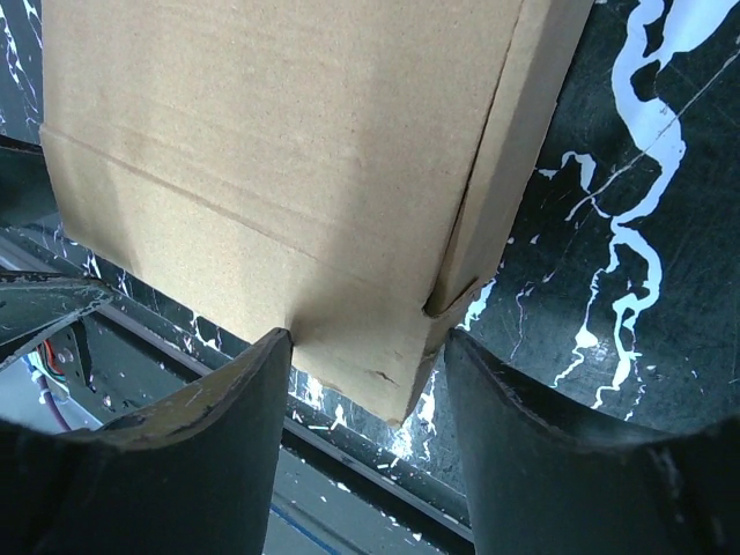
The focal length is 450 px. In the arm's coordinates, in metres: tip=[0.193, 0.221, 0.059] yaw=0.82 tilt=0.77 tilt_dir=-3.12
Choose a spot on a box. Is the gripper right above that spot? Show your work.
Box: pixel (309, 168)
Spot straight below the gripper: (369, 341)
Offset right in the picture ≈ -0.007 m
Offset up in the picture ≈ 0.057 m
Picture right, in the arm's axes = (cos(yaw), sin(yaw)) = (cos(0.82), sin(0.82)) = (0.682, 0.731)
Picture up, in the arm's axes = (-sin(yaw), cos(yaw)) = (-0.731, 0.682)
Move = offset right × picture right + offset up × picture up = -0.007 × (0.682, 0.731) + 0.057 × (-0.731, 0.682) = (-0.046, 0.034) m
Goal = tip + move = (0.193, 0.221) + (-0.046, 0.034) = (0.147, 0.255) m
Distance to move = √((-0.046)² + 0.034²) = 0.057 m
Lined up (within 0.02 m)? 0.057 ≥ 0.02, so no
